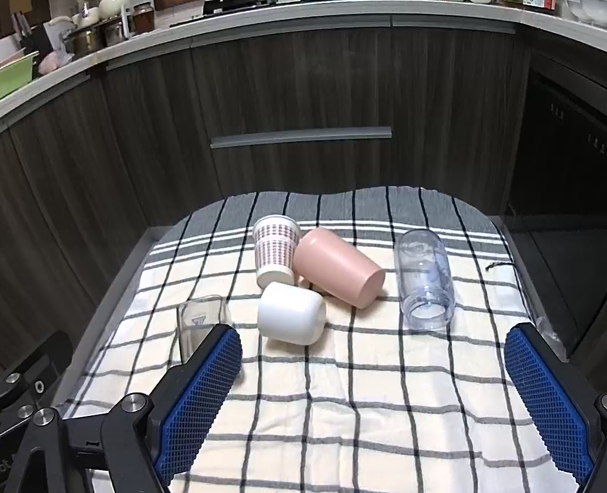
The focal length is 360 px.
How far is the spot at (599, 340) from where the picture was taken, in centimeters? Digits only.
53.1

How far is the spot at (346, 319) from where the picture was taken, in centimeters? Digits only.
44.6

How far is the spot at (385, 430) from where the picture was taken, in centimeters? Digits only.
32.2

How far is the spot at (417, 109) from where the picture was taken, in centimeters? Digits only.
96.4

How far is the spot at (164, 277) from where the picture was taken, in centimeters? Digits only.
55.6

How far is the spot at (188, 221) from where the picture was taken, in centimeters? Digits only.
67.4

